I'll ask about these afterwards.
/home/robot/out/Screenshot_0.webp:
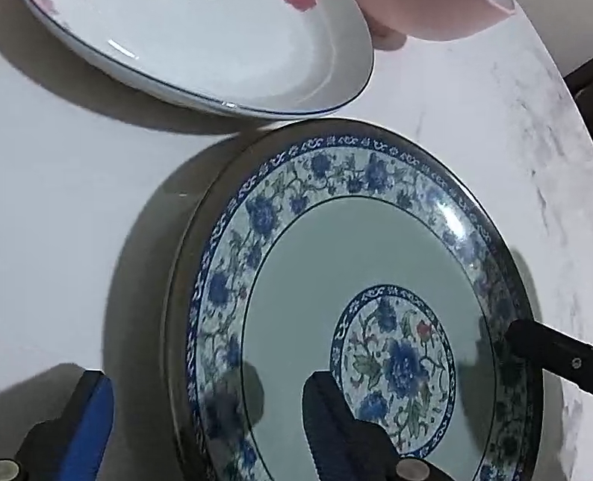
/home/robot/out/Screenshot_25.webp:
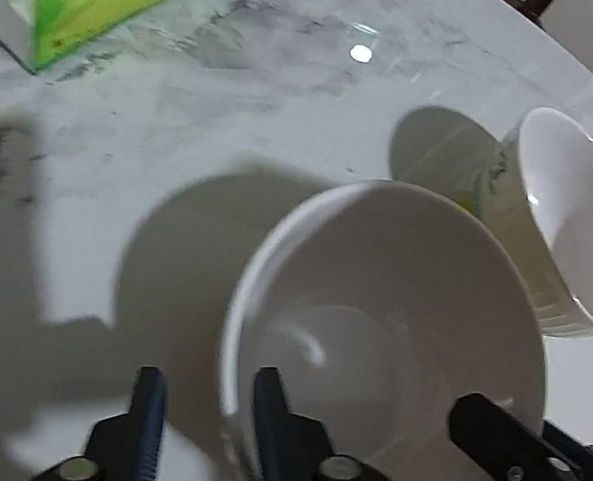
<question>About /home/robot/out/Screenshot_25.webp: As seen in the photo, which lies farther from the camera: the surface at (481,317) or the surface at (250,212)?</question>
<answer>the surface at (250,212)</answer>
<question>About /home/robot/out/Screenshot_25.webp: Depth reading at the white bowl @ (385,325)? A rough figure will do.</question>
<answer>about 7 inches</answer>
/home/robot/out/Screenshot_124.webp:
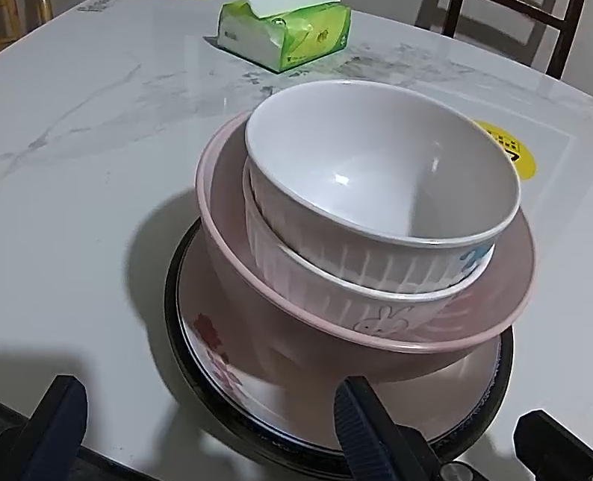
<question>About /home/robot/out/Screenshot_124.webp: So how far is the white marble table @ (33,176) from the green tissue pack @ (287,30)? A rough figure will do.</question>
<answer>about 11 inches</answer>
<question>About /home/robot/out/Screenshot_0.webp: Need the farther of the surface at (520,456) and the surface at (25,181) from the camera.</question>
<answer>the surface at (520,456)</answer>
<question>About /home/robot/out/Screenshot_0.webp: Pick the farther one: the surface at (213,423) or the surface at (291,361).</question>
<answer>the surface at (291,361)</answer>
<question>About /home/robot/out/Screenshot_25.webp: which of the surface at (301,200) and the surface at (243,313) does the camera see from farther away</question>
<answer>the surface at (301,200)</answer>
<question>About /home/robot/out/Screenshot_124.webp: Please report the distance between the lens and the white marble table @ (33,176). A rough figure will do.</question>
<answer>about 12 inches</answer>
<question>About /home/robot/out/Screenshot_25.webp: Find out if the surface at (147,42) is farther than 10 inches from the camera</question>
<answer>no</answer>
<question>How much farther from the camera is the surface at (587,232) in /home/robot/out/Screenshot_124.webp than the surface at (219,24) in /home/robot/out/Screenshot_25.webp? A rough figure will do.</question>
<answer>6 inches</answer>
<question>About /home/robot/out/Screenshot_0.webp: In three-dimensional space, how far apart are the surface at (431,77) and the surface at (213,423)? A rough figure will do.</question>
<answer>about 11 inches</answer>
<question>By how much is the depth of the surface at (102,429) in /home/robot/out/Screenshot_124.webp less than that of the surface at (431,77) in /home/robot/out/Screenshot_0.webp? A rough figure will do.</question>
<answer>4 inches</answer>
